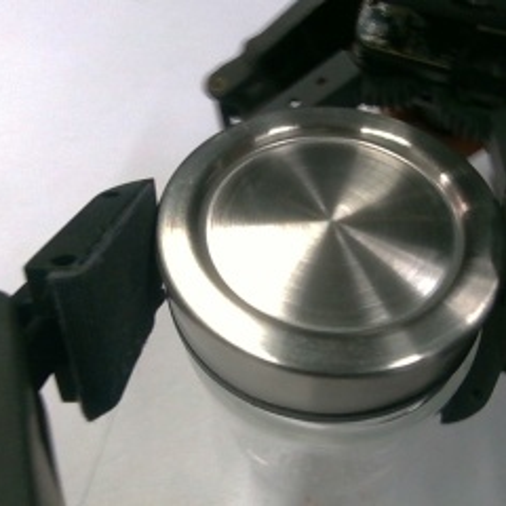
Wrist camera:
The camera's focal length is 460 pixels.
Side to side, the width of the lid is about 0.065 m.
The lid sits 0.093 m from the camera.
